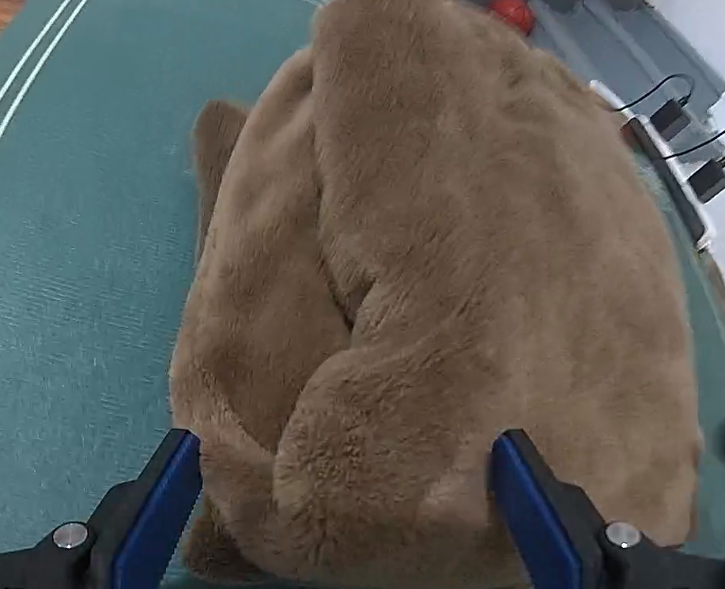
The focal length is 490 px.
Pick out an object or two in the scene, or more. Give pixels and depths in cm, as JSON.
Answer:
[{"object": "brown plush garment", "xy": [436, 277], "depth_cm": 12.8}, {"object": "green mat", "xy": [40, 285], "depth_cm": 15.7}]

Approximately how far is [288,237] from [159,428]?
0.270ft

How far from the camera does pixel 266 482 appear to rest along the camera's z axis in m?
0.111

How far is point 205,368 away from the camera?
12.9 centimetres

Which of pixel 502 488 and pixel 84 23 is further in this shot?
pixel 84 23

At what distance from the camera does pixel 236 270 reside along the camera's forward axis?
13.9cm

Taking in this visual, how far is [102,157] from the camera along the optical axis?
0.199 metres

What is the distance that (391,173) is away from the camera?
0.136 m

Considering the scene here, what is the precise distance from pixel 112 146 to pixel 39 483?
0.516 ft

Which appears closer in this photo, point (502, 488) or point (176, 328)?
point (502, 488)

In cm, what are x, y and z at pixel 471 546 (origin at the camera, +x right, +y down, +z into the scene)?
(2.8, 6.3, 10.9)

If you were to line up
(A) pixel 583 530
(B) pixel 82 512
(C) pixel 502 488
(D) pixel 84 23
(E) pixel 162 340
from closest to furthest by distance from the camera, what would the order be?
1. (A) pixel 583 530
2. (C) pixel 502 488
3. (B) pixel 82 512
4. (E) pixel 162 340
5. (D) pixel 84 23

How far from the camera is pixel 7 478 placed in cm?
11.9

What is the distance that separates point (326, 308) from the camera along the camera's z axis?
0.138m

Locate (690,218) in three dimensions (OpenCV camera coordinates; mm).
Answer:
(508, -121, 621)

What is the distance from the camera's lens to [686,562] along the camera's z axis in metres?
0.065

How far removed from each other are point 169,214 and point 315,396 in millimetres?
132

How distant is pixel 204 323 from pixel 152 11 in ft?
0.877
